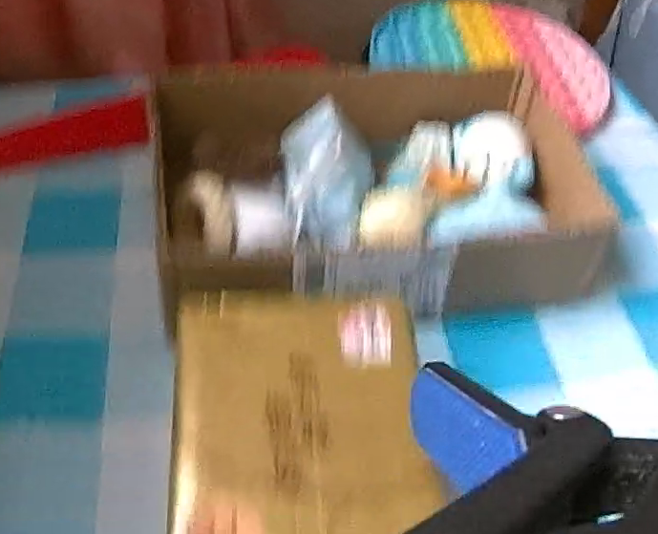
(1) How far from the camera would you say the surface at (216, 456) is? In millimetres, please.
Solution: 235 millimetres
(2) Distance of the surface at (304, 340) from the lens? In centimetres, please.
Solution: 27.3 centimetres
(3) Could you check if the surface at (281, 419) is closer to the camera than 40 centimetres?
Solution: yes
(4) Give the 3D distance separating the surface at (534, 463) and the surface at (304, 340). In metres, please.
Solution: 0.188 metres
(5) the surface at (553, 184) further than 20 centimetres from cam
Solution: yes
